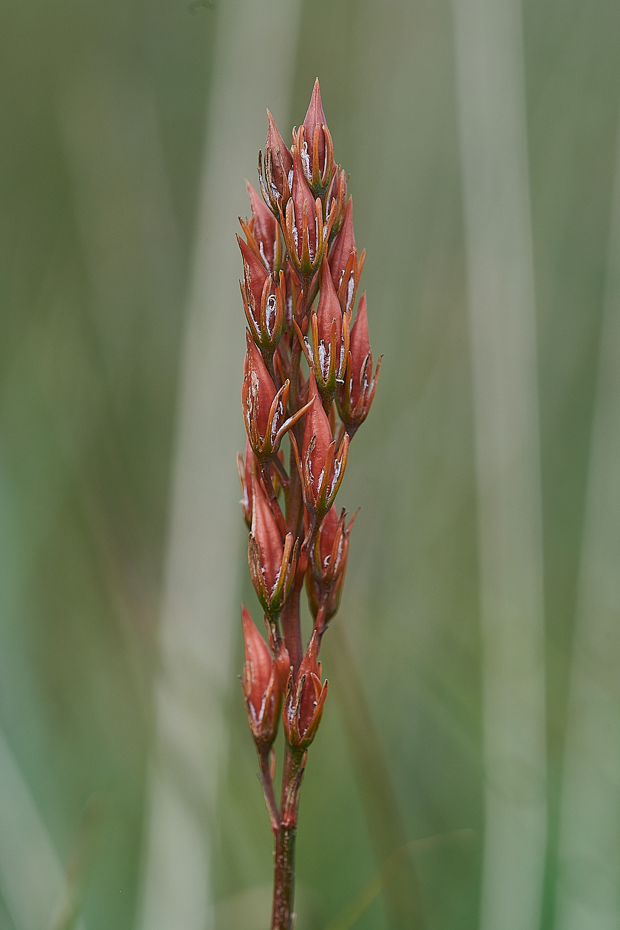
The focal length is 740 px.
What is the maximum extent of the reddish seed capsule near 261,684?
1.3 centimeters
